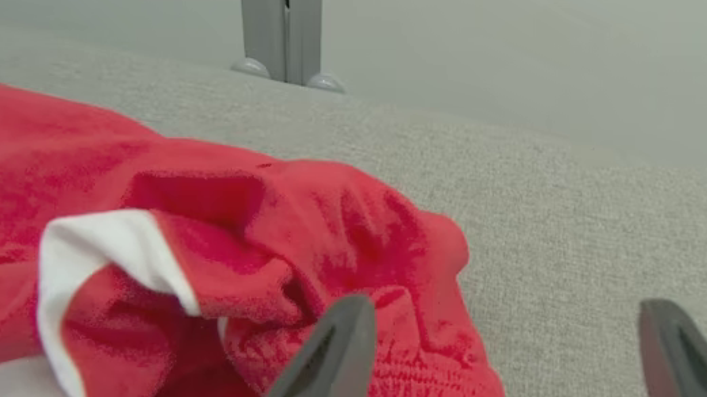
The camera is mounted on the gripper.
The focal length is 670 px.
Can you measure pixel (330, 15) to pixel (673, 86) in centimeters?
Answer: The distance is about 32.8 cm.
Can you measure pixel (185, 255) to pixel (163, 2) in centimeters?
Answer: The distance is about 58.3 cm.
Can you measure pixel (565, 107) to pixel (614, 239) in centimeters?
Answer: The distance is about 38.8 cm.
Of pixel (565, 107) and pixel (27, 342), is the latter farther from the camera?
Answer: No
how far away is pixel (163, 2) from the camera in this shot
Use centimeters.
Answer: About 69.0 cm.
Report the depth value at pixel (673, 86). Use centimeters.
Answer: 59.7 cm, roughly.
